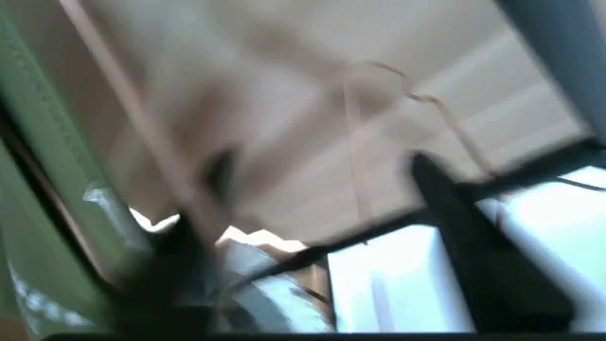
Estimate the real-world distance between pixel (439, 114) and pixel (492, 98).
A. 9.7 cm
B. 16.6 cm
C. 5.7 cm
A
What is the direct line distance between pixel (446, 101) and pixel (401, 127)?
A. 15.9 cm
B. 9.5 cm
B
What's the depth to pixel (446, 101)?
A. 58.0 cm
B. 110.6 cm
A
